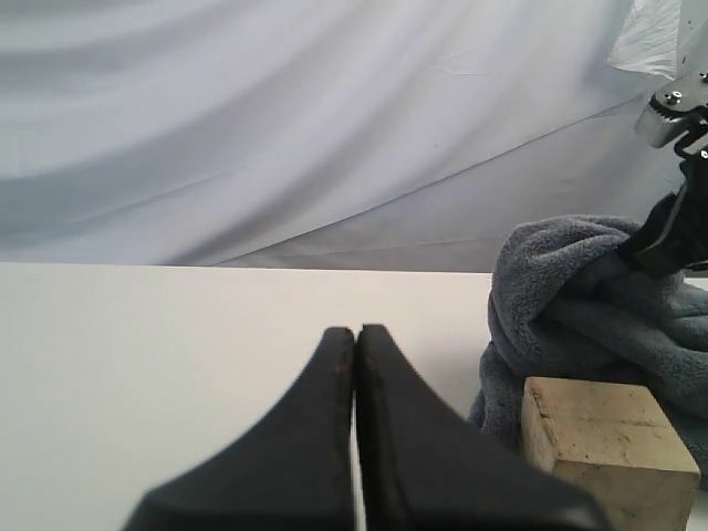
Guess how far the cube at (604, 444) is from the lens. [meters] about 0.200 m
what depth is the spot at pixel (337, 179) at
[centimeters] about 73.8 cm
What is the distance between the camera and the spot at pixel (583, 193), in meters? about 0.794 m
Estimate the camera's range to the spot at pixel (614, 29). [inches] about 26.9 in
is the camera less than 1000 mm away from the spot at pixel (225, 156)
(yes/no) yes
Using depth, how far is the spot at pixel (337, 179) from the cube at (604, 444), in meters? about 0.572 m
